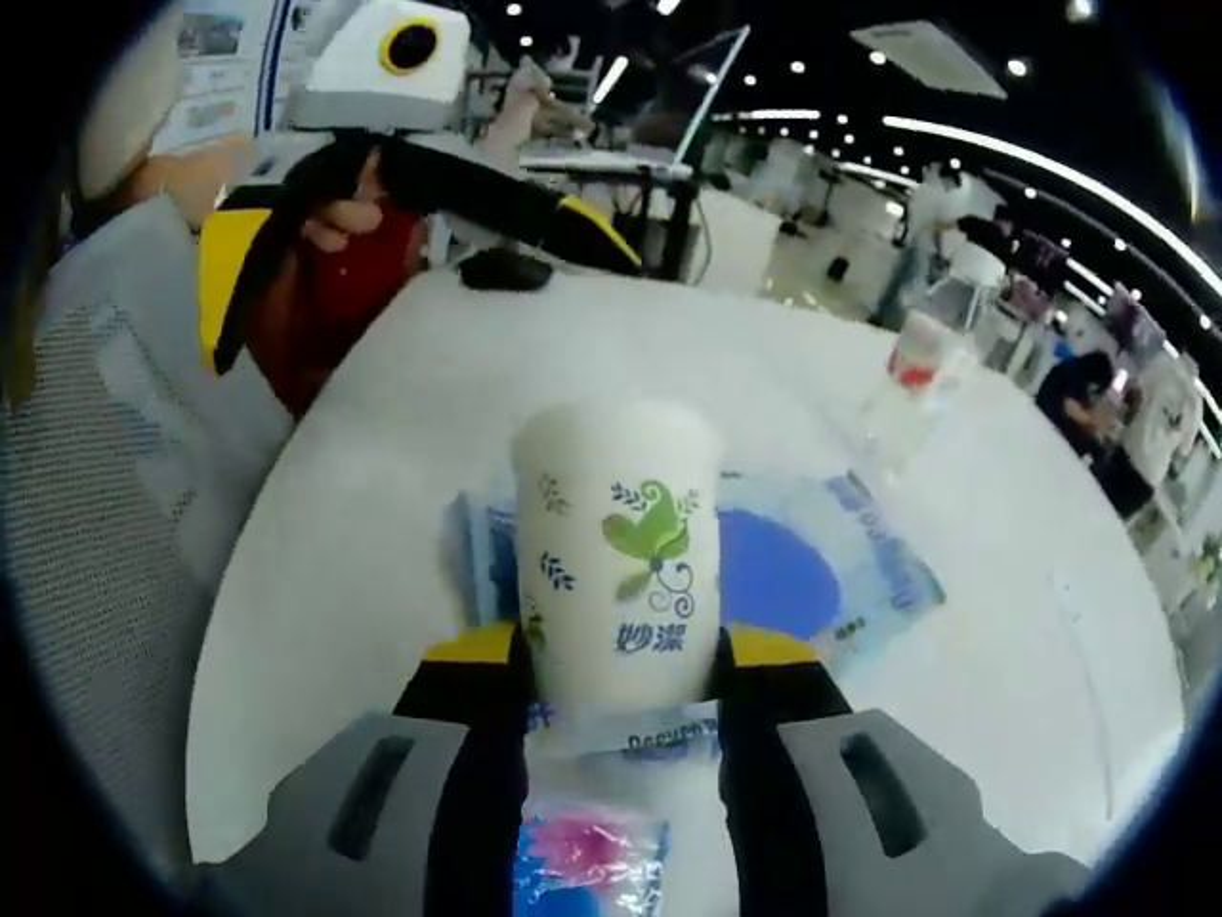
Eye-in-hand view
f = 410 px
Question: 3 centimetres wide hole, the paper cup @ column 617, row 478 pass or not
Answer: no

